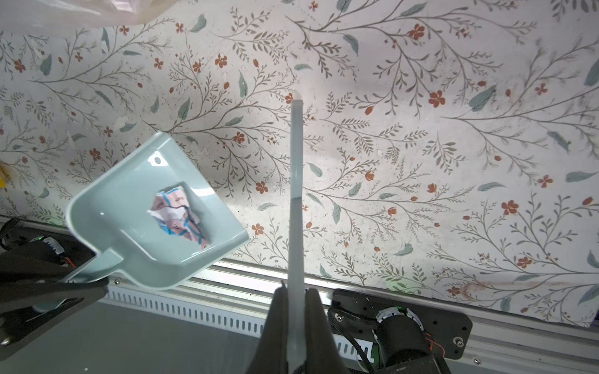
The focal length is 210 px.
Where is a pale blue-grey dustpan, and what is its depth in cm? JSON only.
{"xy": [123, 207], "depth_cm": 20.3}
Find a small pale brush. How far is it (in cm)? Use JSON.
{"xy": [296, 194], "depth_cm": 13.8}
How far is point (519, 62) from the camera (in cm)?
23.5
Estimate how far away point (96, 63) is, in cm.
30.5
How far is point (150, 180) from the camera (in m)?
0.198
